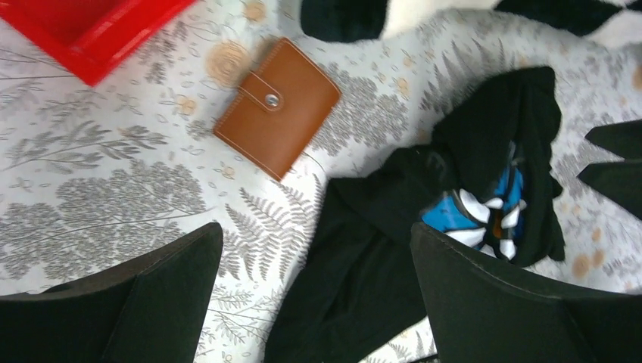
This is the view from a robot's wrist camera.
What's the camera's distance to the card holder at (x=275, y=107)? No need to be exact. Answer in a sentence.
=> The estimated depth of the card holder at (x=275, y=107) from the camera is 11 inches.
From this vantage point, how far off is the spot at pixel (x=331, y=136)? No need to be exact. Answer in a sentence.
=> The image puts the spot at pixel (x=331, y=136) at a depth of 13 inches.
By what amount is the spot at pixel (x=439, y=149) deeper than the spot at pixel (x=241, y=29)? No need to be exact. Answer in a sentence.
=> The spot at pixel (x=439, y=149) is more remote from the camera than the spot at pixel (x=241, y=29) by 2 inches.
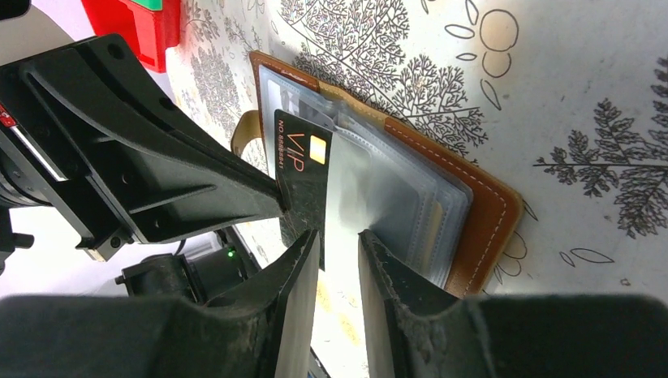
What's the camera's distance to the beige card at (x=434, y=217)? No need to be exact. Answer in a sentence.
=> The estimated depth of the beige card at (x=434, y=217) from the camera is 4 inches.
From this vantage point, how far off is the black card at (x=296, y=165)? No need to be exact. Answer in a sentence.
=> The image puts the black card at (x=296, y=165) at a depth of 6 inches.
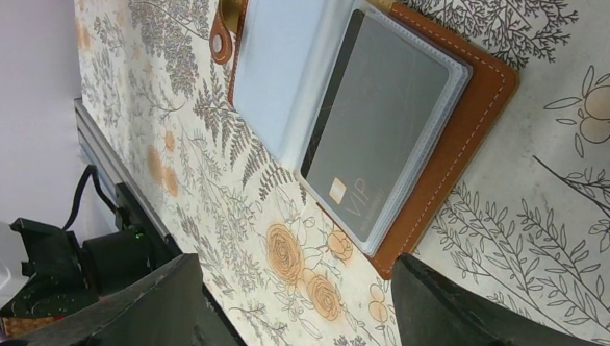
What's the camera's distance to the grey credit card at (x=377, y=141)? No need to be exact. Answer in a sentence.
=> The estimated depth of the grey credit card at (x=377, y=141) from the camera is 7 inches.
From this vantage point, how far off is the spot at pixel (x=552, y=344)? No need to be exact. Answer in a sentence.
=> The image puts the spot at pixel (x=552, y=344) at a depth of 3 inches.
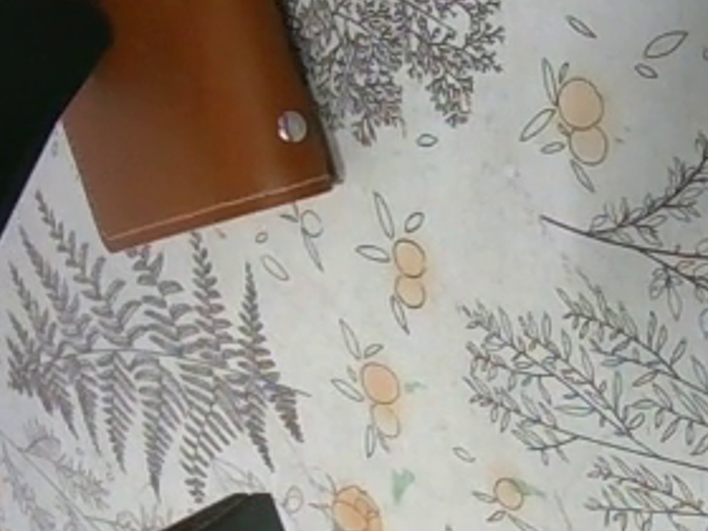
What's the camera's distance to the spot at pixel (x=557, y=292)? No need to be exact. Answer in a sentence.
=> The estimated depth of the spot at pixel (x=557, y=292) from the camera is 9 inches.
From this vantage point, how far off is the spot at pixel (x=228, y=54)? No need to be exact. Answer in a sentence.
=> The image puts the spot at pixel (x=228, y=54) at a depth of 10 inches.
